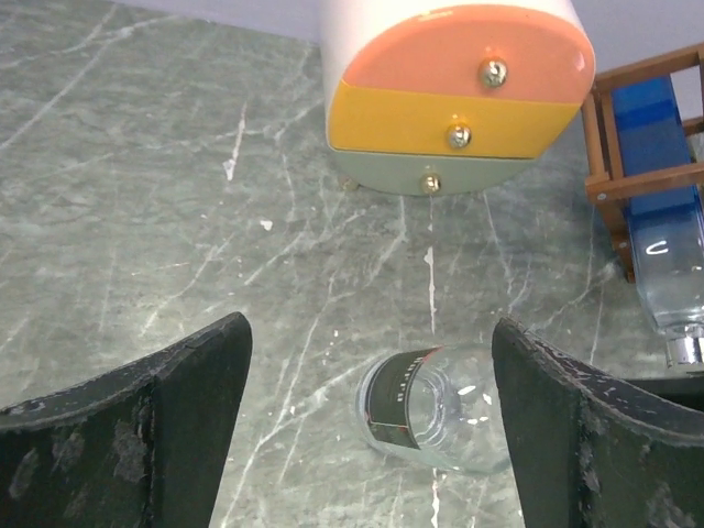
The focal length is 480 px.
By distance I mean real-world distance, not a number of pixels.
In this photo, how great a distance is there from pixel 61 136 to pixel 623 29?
65.8 centimetres

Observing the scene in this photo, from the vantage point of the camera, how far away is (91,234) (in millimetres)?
471

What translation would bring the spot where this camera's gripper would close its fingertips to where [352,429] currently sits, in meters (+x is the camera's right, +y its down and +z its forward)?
(-0.005, 0.134, 0.289)

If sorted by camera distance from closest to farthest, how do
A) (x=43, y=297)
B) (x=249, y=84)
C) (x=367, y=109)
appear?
(x=367, y=109) → (x=43, y=297) → (x=249, y=84)

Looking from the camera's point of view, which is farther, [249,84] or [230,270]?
[249,84]

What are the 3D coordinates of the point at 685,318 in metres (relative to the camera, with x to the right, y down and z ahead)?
(0.271, 0.044, 0.361)

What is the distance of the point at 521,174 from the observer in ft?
1.94

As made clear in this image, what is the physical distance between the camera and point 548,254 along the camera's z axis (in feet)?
1.81

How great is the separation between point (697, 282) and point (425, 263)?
0.26m

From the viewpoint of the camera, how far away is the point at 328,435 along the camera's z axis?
0.43 m

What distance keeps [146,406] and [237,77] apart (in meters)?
0.55

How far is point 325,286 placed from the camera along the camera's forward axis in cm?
48.9

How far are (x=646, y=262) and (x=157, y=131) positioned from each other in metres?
0.50

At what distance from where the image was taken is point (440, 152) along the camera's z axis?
45.4 cm

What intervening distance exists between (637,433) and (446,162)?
42.9cm

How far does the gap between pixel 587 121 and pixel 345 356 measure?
0.32 metres

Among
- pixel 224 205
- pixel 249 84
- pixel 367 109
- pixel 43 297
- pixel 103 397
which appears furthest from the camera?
pixel 249 84

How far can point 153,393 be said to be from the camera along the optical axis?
9.2cm

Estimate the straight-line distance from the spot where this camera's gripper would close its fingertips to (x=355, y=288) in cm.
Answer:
34.5

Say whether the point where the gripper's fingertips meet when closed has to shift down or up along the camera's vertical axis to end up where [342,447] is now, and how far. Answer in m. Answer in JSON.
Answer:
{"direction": "down", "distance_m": 0.148}

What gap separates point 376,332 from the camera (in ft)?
1.57

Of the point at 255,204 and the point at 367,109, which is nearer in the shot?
the point at 367,109

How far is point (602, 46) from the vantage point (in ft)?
1.94

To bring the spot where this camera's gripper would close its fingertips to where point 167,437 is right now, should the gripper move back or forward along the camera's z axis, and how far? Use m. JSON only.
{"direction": "back", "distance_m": 0.051}

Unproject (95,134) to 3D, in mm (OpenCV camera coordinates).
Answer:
(-265, -134, 513)

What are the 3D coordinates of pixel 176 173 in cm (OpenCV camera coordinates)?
(-18.2, -9.5, 51.1)
